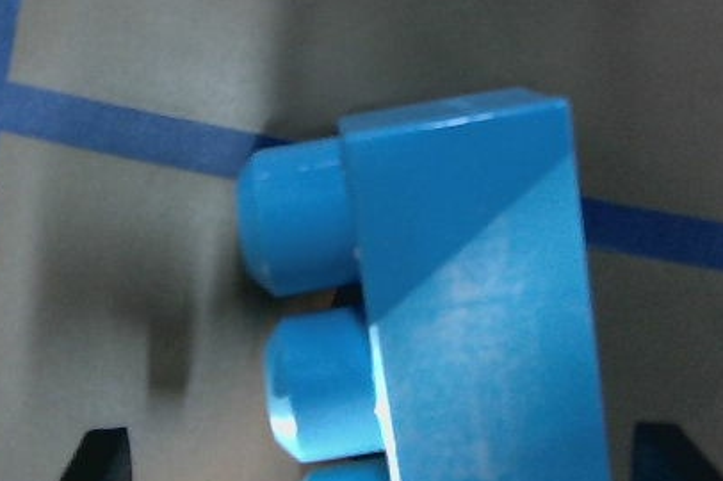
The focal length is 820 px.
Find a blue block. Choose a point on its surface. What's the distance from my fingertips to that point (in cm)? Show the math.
Where the fingertips would meet: pixel (385, 435), depth: about 16.0 cm
Blue block: pixel (446, 203), depth: about 13.2 cm
Ahead = object depth - fingertip depth = 13.2 - 16.0 = -2.8 cm
Right of the fingertips: about 0.8 cm
Down from the fingertips: about -4.8 cm
Straight-line distance = sqrt(ahead^2 + right^2 + down^2) = sqrt((-2.8)^2 + 0.8^2 + (-4.8)^2) = 5.6 cm
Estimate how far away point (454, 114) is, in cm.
13.5
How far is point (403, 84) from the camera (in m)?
0.165
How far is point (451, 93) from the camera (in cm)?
16.5
